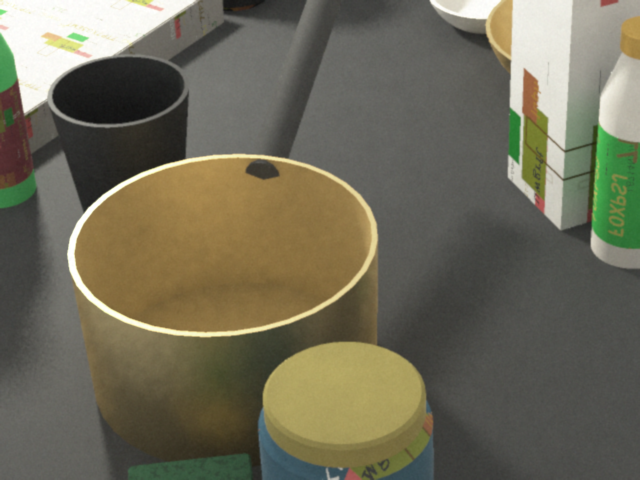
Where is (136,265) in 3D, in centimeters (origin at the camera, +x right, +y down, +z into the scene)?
(-11.0, 1.5, 98.7)

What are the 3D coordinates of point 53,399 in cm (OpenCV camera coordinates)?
(-15.3, 9.2, 94.9)

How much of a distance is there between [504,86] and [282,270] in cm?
28.5

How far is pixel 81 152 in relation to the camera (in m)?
1.018

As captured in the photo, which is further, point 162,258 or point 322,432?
point 162,258

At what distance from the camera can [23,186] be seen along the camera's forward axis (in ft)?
3.644

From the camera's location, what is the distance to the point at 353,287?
2.850ft

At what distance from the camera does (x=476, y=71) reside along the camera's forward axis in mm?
1231

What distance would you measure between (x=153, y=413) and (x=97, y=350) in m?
0.046

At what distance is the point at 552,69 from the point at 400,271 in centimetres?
15.6

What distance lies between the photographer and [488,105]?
1.191m

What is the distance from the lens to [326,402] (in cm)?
78.6

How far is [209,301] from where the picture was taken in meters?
1.011

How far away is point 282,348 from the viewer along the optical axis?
0.853 meters

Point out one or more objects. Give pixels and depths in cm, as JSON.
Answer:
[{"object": "cup", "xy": [119, 102], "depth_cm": 108.1}]

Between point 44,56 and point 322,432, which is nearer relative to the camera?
point 322,432

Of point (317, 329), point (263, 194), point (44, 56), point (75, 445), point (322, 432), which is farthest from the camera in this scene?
point (44, 56)
